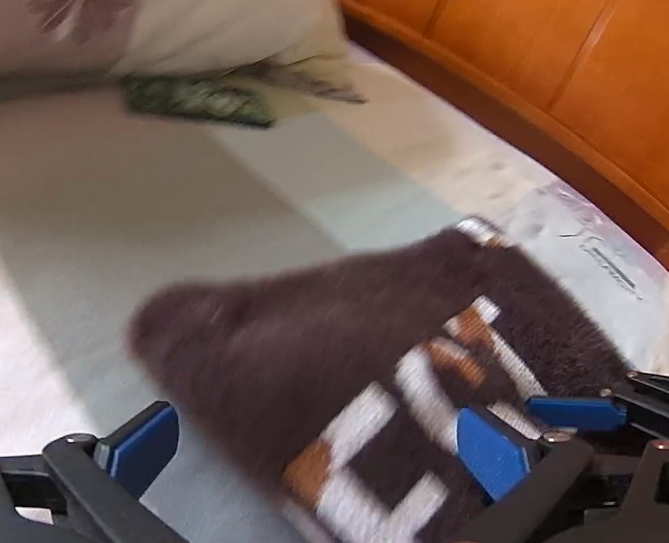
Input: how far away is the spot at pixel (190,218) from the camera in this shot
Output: 14.5 inches
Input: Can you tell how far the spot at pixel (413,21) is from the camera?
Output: 31.7 inches
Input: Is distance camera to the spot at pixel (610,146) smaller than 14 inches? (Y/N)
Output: N
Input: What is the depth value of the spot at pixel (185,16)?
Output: 18.1 inches
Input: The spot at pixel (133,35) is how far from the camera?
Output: 17.1 inches
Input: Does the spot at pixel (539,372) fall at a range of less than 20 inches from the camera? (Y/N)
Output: Y
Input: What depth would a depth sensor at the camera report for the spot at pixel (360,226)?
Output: 17.2 inches
